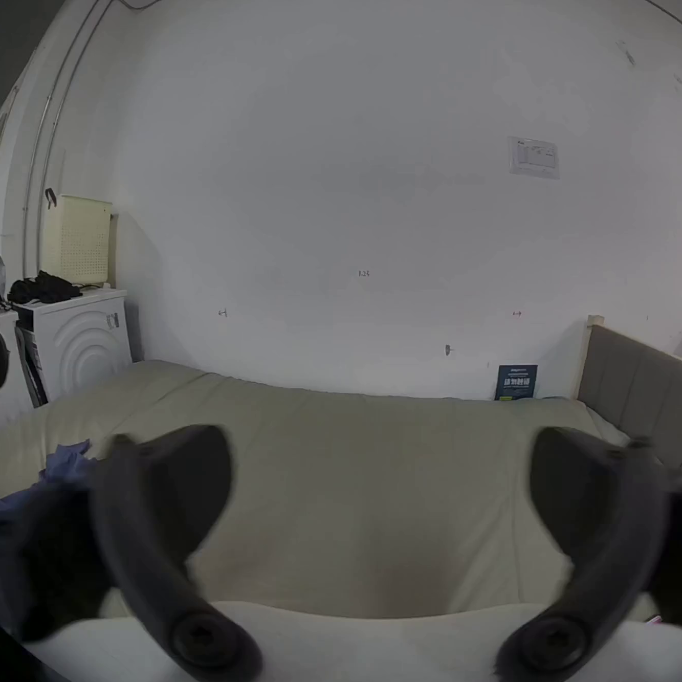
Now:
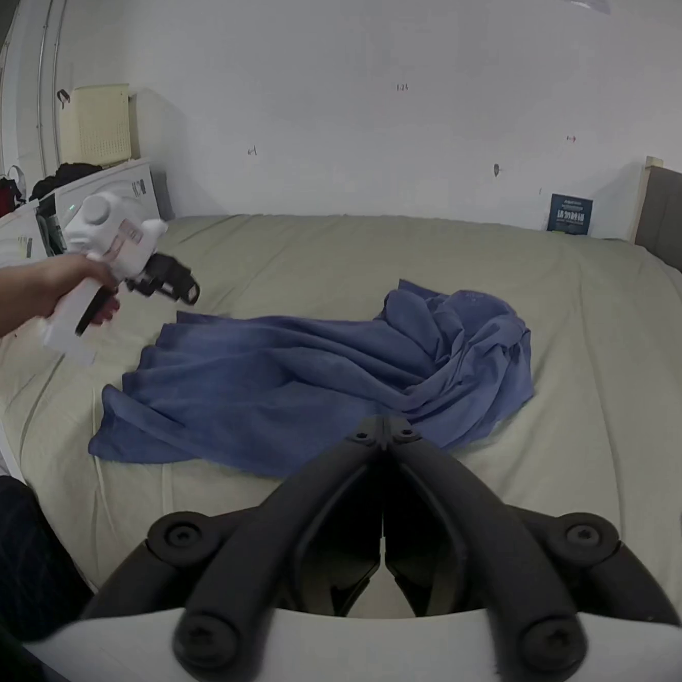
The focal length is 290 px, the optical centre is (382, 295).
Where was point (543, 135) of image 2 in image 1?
[490, 314]
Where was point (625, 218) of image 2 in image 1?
[568, 375]
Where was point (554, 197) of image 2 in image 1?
[501, 368]
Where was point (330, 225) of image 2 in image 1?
[296, 408]
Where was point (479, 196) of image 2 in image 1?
[431, 373]
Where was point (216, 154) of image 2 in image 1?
[189, 306]
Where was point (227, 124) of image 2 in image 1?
[201, 280]
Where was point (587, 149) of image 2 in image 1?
[531, 320]
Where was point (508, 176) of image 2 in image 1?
[458, 354]
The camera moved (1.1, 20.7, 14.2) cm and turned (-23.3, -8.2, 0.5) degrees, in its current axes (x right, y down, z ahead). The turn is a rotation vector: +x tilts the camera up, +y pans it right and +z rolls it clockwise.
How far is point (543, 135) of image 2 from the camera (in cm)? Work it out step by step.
Match in image 1: (490, 314)
Lens distortion: too large to triangulate
Estimated depth ≈ 81.8 cm
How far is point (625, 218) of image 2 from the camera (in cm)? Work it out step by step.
Match in image 1: (568, 375)
Lens distortion: too large to triangulate
Estimated depth ≈ 85.8 cm
